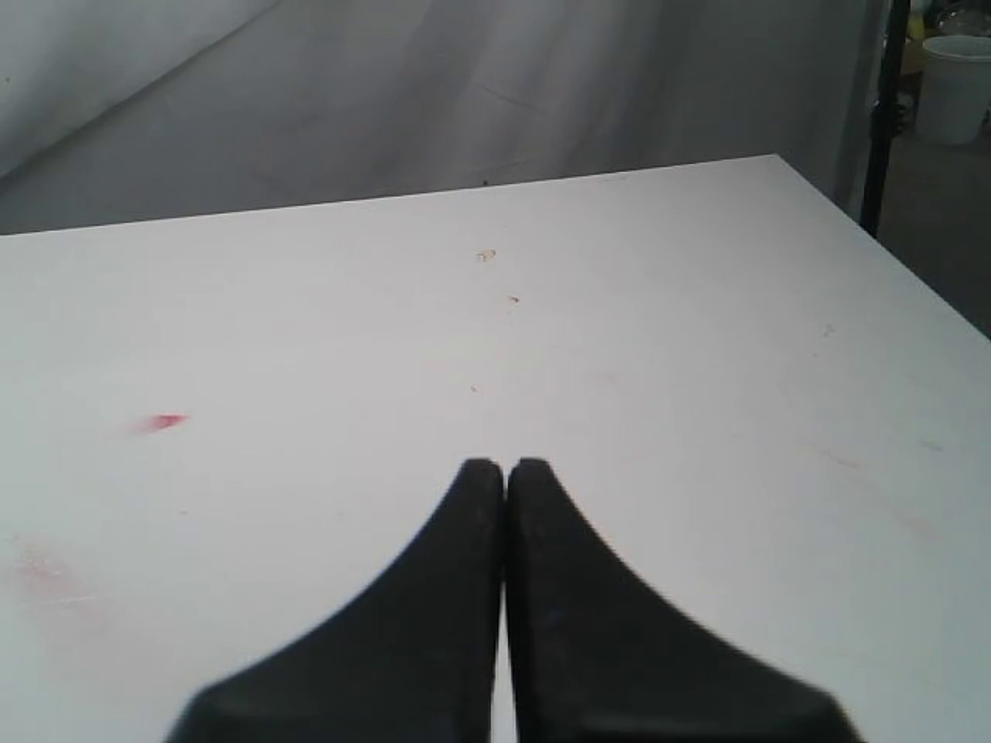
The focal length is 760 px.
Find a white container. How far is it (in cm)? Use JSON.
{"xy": [954, 101], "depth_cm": 242.9}
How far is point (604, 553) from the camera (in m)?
0.088
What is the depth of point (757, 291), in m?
0.501
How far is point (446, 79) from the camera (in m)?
0.924
